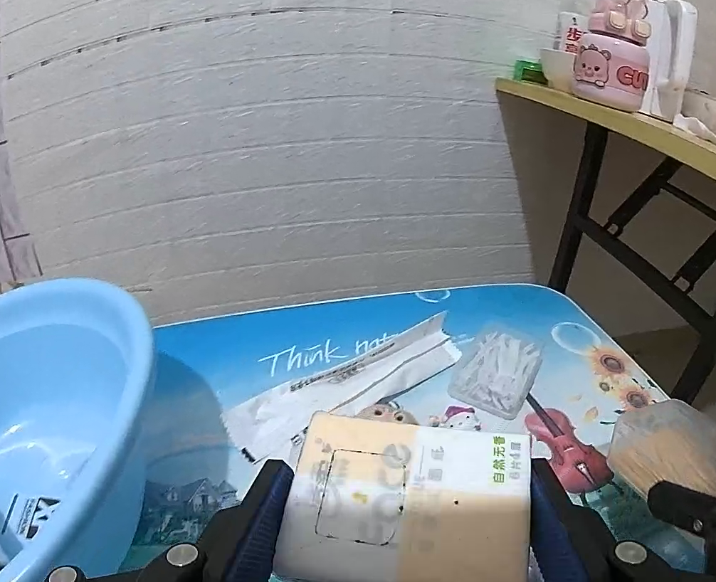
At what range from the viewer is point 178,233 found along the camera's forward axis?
765 mm

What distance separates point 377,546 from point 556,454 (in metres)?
0.210

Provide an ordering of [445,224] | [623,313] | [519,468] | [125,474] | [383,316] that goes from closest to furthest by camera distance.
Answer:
[519,468] < [125,474] < [383,316] < [445,224] < [623,313]

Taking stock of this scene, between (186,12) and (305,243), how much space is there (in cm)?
48.9

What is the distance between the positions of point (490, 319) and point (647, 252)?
84.2cm

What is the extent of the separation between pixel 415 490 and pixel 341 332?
27.5 centimetres

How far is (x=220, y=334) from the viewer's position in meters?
0.366

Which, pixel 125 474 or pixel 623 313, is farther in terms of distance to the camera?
pixel 623 313

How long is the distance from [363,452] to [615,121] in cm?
52.2

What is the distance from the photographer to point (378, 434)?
0.357 ft

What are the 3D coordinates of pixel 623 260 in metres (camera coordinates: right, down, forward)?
(0.439, -0.065, 0.634)

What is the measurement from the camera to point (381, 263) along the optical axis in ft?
2.899

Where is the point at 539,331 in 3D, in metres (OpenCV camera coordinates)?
(0.165, 0.034, 0.373)

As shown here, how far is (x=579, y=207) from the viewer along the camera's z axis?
748mm

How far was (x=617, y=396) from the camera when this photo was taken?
0.294 metres

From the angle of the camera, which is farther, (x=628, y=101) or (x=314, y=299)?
(x=314, y=299)

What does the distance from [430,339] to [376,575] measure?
0.836 ft

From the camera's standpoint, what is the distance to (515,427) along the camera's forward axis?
0.271 metres

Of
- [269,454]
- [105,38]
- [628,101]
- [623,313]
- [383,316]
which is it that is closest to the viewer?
[269,454]

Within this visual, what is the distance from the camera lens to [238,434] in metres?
0.238

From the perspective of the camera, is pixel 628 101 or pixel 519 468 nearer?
pixel 519 468

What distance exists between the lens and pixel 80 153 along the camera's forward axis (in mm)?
639

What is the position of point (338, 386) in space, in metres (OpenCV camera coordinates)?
(-0.013, 0.062, 0.278)
